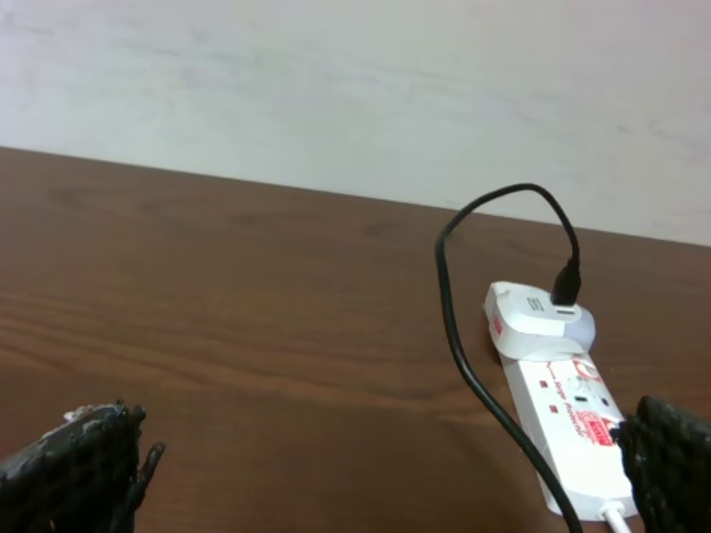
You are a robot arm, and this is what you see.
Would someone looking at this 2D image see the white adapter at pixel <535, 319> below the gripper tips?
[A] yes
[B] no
B
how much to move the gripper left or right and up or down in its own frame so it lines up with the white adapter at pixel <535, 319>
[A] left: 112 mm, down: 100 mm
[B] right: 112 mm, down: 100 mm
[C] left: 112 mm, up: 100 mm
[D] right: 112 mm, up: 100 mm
B
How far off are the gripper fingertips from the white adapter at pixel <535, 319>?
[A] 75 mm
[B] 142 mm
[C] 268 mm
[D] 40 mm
C
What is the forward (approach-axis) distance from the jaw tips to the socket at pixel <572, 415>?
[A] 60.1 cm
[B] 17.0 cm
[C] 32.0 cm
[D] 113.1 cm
B
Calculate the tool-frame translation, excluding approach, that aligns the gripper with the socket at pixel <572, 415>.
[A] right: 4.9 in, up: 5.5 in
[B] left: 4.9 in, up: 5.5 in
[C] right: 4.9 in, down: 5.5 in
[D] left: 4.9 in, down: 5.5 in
C
